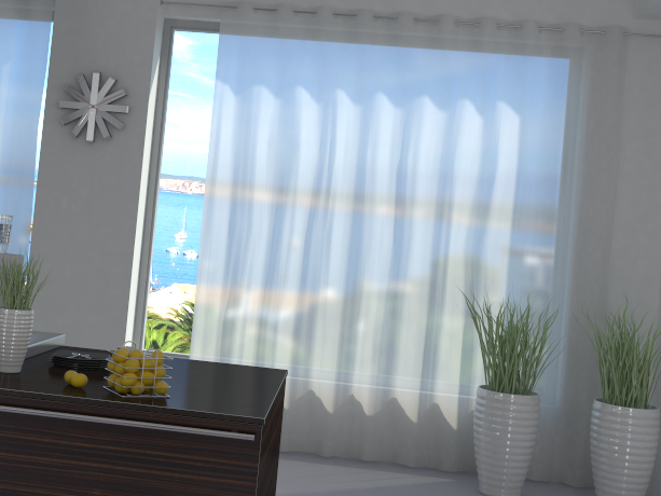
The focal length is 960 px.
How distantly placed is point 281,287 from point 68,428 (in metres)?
3.50

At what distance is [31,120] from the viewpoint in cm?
671

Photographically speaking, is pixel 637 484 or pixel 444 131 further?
pixel 444 131

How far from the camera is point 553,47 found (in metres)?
6.68

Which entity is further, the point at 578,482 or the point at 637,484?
the point at 578,482

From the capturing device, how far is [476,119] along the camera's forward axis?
21.8ft

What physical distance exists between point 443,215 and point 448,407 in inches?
51.4

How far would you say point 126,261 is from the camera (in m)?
6.63

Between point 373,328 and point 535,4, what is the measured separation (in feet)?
8.26

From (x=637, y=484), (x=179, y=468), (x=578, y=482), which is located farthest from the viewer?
(x=578, y=482)

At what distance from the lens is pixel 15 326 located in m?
3.59

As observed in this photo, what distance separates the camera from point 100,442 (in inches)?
129

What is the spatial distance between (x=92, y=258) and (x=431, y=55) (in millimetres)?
2772

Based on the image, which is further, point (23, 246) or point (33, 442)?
point (23, 246)

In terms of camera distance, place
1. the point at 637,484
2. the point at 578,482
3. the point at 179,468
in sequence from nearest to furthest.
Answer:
1. the point at 179,468
2. the point at 637,484
3. the point at 578,482

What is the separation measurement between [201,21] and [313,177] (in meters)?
1.44

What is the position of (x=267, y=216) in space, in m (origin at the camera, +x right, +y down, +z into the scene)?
(-0.44, -0.22, 6.66)

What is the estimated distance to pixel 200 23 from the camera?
687cm

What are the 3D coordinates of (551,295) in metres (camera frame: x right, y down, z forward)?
(1.48, 0.32, 6.62)

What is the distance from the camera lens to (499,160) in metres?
6.71

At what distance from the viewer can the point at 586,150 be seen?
21.9ft

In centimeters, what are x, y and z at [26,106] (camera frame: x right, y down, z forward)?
(-219, -102, 669)

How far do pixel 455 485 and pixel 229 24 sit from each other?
3.48m
